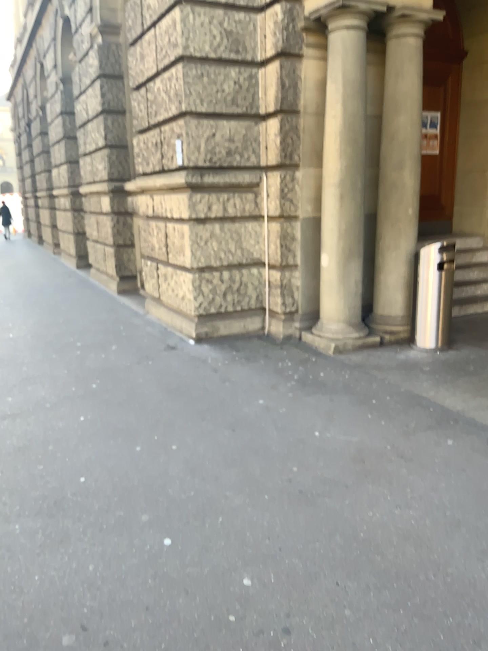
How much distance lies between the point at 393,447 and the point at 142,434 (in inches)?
64.0

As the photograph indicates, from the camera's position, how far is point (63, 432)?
12.1 ft

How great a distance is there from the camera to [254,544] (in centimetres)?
247

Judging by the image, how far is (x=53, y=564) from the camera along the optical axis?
2348mm

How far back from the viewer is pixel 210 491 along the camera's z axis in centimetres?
292

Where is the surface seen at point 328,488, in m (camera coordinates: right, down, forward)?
(0.46, 0.91, 2.93)

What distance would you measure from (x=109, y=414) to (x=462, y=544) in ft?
8.18

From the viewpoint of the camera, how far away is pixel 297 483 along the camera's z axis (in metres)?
2.99

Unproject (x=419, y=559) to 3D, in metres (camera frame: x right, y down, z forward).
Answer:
(0.76, 1.04, 2.35)

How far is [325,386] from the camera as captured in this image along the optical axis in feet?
14.6

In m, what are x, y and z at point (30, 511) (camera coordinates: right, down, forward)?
(-1.08, 0.98, 2.76)

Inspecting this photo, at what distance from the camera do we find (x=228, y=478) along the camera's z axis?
10.0 ft

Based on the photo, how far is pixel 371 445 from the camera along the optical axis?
342 centimetres

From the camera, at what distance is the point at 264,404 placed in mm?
4117

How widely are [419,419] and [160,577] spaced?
7.22 feet

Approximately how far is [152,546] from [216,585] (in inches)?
15.3

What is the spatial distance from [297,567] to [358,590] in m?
0.27
